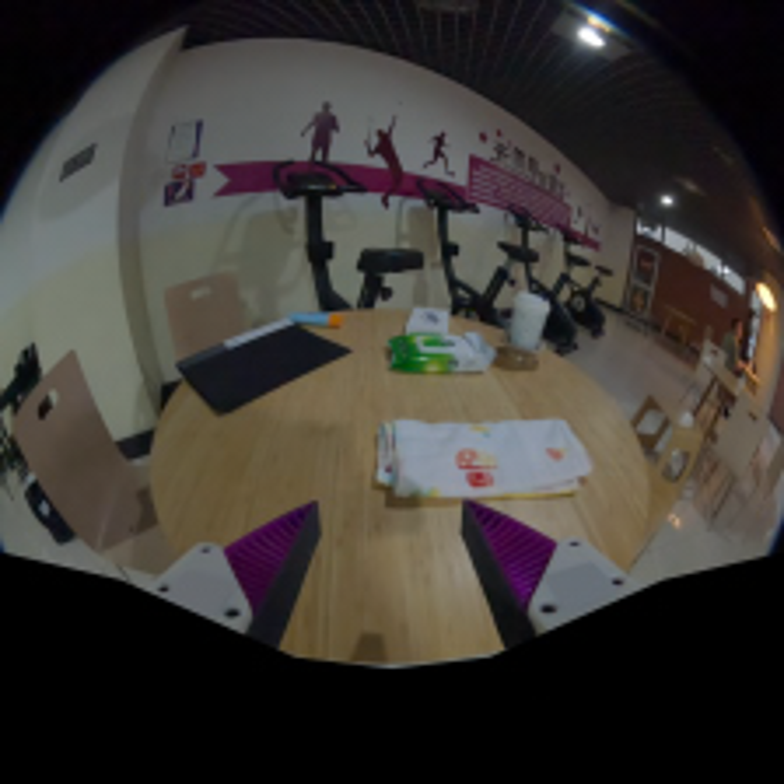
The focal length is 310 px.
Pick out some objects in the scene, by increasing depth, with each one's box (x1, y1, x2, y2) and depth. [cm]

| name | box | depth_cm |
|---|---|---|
| brown object | [150, 308, 648, 662] | 26.4 |
| folded white cloth | [378, 420, 592, 497] | 36.6 |
| black mat | [178, 326, 350, 413] | 51.7 |
| green wet wipes pack | [388, 332, 494, 374] | 60.2 |
| white plastic cup | [511, 290, 550, 350] | 62.2 |
| brown object | [494, 346, 539, 371] | 66.7 |
| blue and orange tube | [287, 312, 343, 329] | 78.4 |
| white tissue box | [406, 308, 448, 336] | 79.0 |
| brown object | [164, 273, 245, 360] | 114.2 |
| black exercise bike | [273, 161, 424, 312] | 133.1 |

